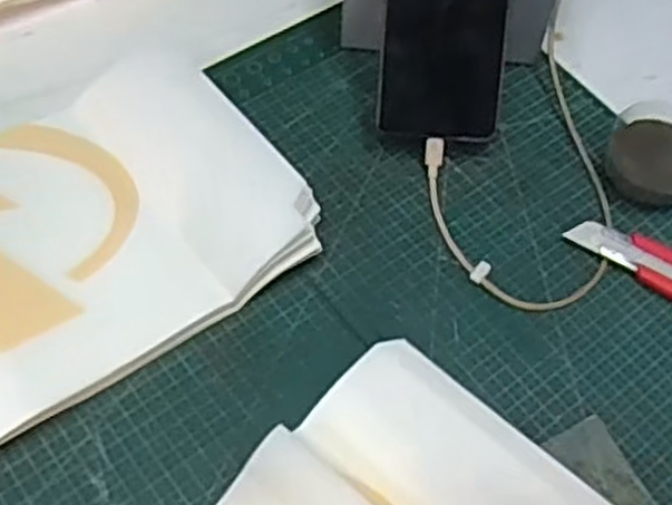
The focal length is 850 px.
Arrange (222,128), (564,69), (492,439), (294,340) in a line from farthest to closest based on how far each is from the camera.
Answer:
(564,69), (222,128), (294,340), (492,439)

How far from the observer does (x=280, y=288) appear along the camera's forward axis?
1.599 ft

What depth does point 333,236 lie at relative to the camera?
508 millimetres

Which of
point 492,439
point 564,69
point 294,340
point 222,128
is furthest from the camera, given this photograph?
point 564,69

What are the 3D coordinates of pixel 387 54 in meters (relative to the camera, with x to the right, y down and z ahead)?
(0.032, -0.121, 0.526)

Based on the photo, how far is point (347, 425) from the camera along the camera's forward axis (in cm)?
42.8

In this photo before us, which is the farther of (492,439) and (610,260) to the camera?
(610,260)

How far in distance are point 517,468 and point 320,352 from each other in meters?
0.123

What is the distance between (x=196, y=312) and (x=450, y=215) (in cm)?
16.4

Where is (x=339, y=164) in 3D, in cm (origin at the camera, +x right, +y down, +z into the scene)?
(0.3, -5.5, 53.9)

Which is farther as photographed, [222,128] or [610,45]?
[610,45]

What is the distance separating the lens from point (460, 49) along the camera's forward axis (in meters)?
0.518

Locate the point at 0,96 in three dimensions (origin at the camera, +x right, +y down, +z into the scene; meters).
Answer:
(-0.213, -0.099, 0.560)

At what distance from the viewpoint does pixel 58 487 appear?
0.423m

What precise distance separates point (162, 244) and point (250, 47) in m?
0.171

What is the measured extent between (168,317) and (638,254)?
27.6cm

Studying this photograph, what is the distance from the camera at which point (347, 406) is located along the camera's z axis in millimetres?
432

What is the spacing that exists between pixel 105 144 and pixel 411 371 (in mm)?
235

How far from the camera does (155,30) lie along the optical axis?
59.2 cm

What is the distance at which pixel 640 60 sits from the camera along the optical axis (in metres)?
0.601

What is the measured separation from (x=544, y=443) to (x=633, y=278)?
0.123m

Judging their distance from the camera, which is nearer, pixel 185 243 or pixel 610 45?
pixel 185 243

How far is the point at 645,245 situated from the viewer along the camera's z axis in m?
0.501
